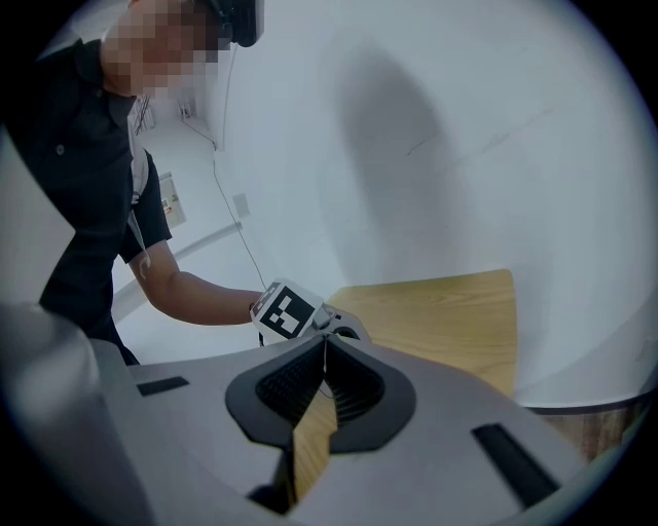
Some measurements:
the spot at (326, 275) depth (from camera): 75.4 centimeters
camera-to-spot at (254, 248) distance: 120.6 centimeters
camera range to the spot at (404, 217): 34.8 centimeters
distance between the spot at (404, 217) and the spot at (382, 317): 25.3 centimeters
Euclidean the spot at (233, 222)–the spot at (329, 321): 125.2 centimeters
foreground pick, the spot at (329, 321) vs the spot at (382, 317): The spot at (329, 321)
